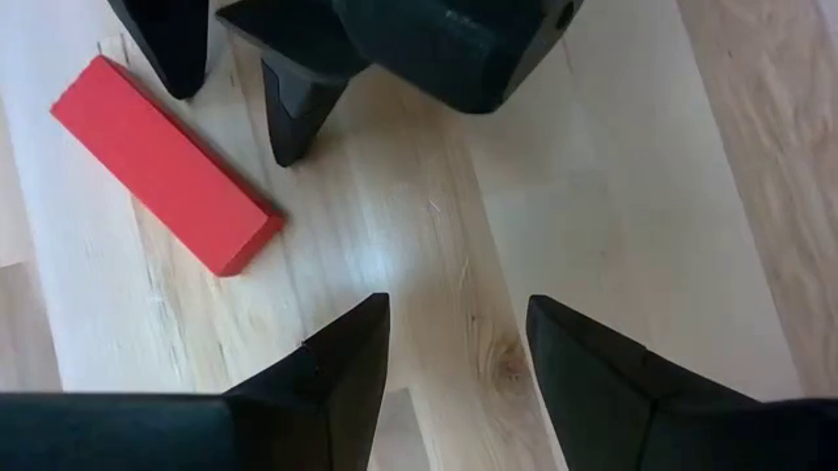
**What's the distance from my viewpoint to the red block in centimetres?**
14.8 cm

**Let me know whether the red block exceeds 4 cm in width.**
Nope

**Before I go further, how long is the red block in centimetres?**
9.2 cm

